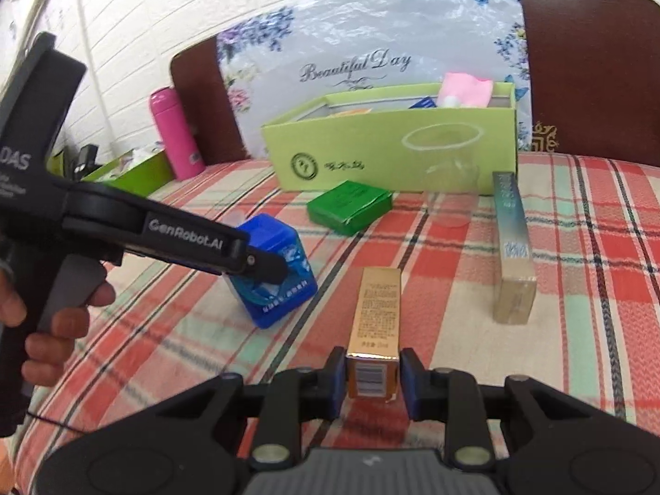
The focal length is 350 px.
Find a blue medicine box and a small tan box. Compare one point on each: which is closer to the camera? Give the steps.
Blue medicine box: at (268, 302), depth ≈ 22.1 cm
Small tan box: at (374, 338), depth ≈ 13.3 cm
Depths: 13.3 < 22.1
Closer to the camera: small tan box
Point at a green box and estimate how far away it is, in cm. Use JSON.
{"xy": [317, 152], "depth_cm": 35.9}
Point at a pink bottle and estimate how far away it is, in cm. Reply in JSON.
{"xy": [165, 108], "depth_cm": 51.4}
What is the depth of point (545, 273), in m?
0.231
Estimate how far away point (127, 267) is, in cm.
35.2
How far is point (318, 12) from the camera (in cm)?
38.8
